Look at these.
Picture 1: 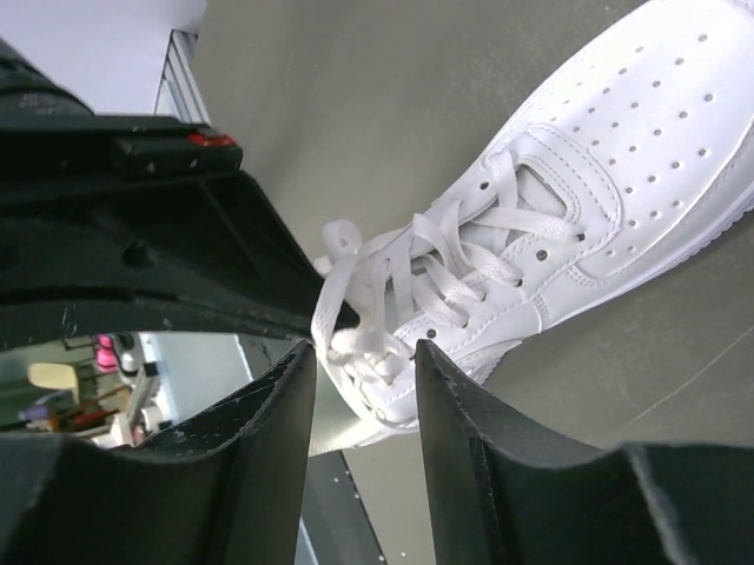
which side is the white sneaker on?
Right.

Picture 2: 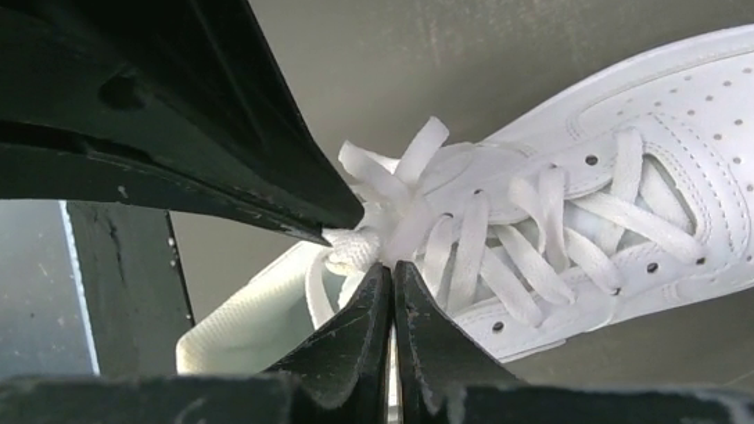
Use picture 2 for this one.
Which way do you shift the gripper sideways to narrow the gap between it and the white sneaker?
Right.

